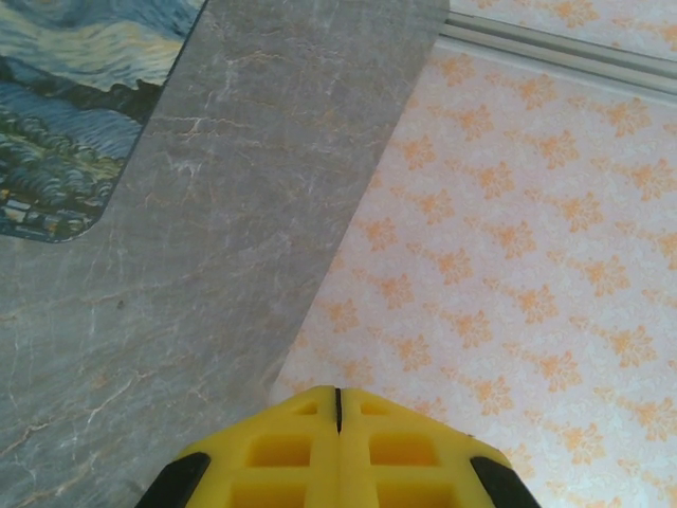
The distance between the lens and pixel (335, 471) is 6.0 centimetres.
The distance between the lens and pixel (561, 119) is 59.2 centimetres.
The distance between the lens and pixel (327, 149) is 44.9 centimetres.
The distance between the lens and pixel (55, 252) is 22.1 centimetres.
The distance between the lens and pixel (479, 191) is 61.9 centimetres.
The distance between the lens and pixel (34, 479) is 27.8 centimetres.
